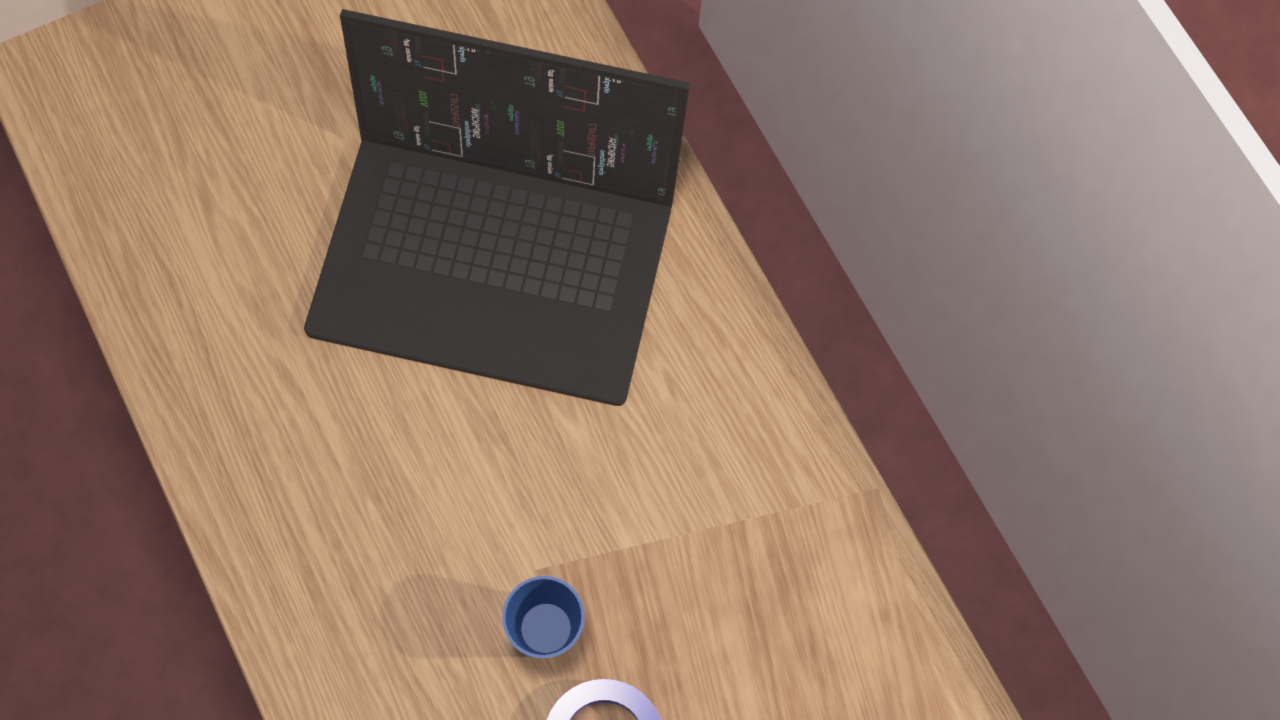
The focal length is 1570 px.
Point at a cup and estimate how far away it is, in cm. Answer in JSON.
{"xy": [543, 617], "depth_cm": 152.4}
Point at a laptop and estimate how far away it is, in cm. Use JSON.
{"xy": [500, 209], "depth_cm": 164.6}
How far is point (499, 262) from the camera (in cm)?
162.8
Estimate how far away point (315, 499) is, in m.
1.559
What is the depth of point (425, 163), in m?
1.662
